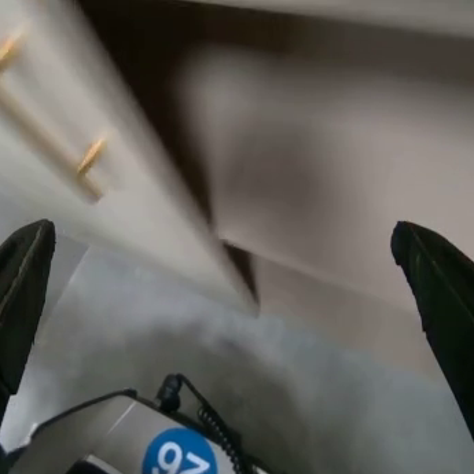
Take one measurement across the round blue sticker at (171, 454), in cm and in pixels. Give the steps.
True size ≈ 9.1 cm
Edges: (146, 454), (213, 454)
Size in pixels = 213 − 146 = 67 px
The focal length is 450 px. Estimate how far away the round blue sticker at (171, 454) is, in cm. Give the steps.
Distance from the camera = focal length × true size / size in pixels = 450 × 9.1 / 67 = 61.1 cm
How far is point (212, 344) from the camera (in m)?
0.828
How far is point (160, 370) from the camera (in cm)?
84.1
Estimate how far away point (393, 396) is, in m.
0.703
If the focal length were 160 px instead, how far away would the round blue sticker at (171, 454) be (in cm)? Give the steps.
Distance from the camera = focal length × true size / size in pixels = 160 × 9.1 / 67 = 21.7 cm
